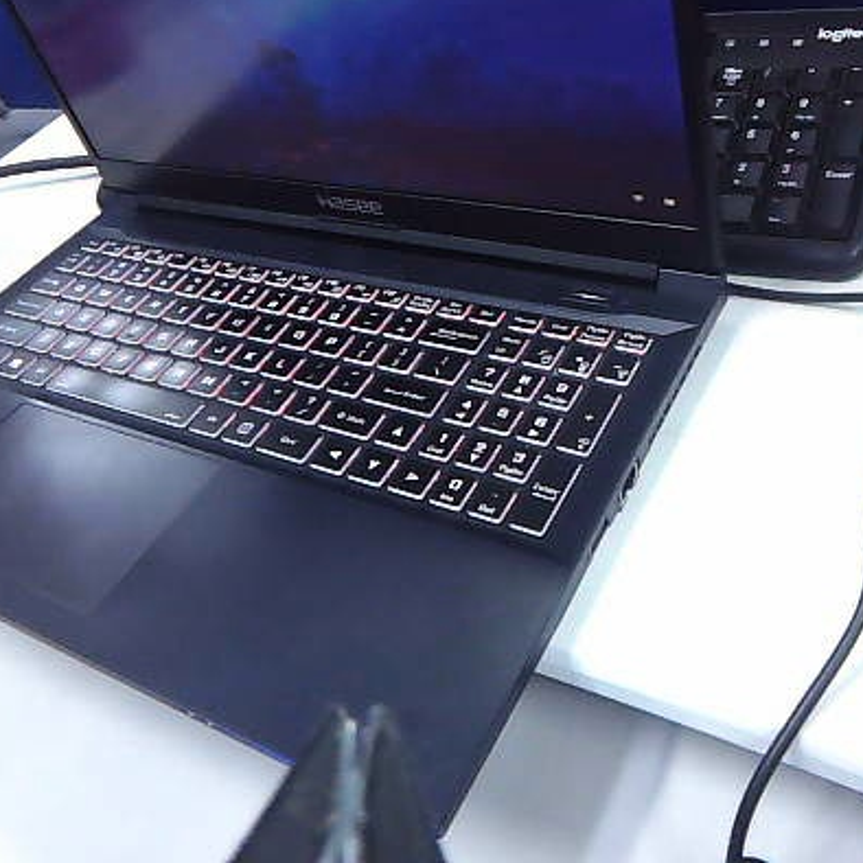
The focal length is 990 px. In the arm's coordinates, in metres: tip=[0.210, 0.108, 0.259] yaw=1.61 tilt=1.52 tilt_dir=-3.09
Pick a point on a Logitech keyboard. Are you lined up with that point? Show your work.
Logitech keyboard: pixel (800, 130)
Where the gripper would land if lowered vertically: below the image
Gap right in the image ≈ 0.135 m
Gap up in the image ≈ 0.367 m
Image right, in the arm's axes = (cos(yaw), sin(yaw)) = (cos(1.61), sin(1.61)) = (-0.039, 0.999)
Image up, in the arm's axes = (-sin(yaw), cos(yaw)) = (-0.999, -0.039)
Move = gap right * image right + gap up * image up = 0.135 * (-0.039, 0.999) + 0.367 * (-0.999, -0.039) = (-0.372, 0.121) m
Goal = tip + move = (0.210, 0.108) + (-0.372, 0.121) = (-0.162, 0.229) m
Distance to move = sqrt((-0.372)^2 + 0.121^2) = 0.391 m
Lined up (within 0.02 m)? 0.391 >= 0.02, so no
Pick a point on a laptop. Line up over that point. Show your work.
Laptop: pixel (283, 467)
Where the gripper would land if lowered vertically: below the image
Gap right in the image ≈ -0.094 m
Gap up in the image ≈ 0.226 m
Image right, in the arm's axes = (cos(yaw), sin(yaw)) = (cos(1.61), sin(1.61)) = (-0.039, 0.999)
Image up, in the arm's axes = (-sin(yaw), cos(yaw)) = (-0.999, -0.039)
Move = gap right * image right + gap up * image up = -0.094 * (-0.039, 0.999) + 0.226 * (-0.999, -0.039) = (-0.222, -0.103) m
Goal = tip + move = (0.210, 0.108) + (-0.222, -0.103) = (-0.012, 0.005) m
Distance to move = sqrt((-0.222)^2 + (-0.103)^2) = 0.245 m
Lined up before the move (within 0.02 m)? 0.245 >= 0.02, so no
